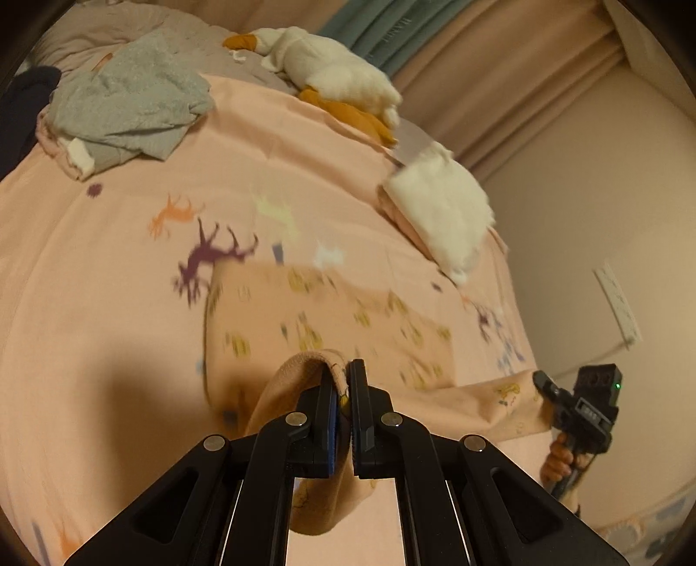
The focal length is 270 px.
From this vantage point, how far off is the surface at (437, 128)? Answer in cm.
115.4 centimetres
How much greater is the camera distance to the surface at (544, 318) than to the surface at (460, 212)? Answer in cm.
47.8 centimetres
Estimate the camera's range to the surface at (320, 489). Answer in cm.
9.2 centimetres
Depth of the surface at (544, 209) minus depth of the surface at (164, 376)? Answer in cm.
89.9 centimetres
